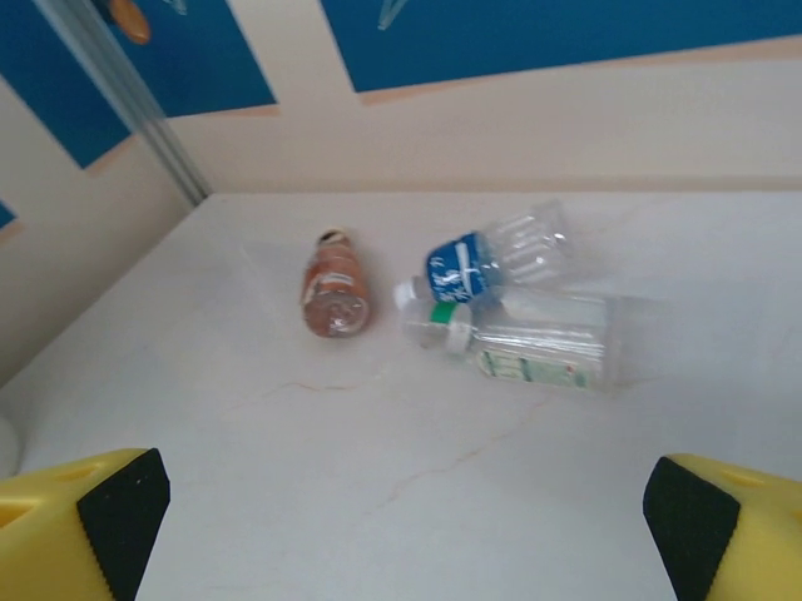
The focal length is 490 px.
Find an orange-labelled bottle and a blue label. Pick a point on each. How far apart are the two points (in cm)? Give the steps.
Orange-labelled bottle: pixel (335, 291), depth ≈ 41.7 cm
Blue label: pixel (458, 281), depth ≈ 39.4 cm
Offset in the image plane ≈ 10.1 cm
Depth offset = 41.7 − 39.4 = 2.3 cm
Distance = √(offset in the image plane² + depth offset²) = √(10.1² + 2.3²) = 10.4 cm
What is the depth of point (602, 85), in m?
0.427
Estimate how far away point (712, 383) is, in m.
0.318
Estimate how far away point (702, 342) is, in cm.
34.0
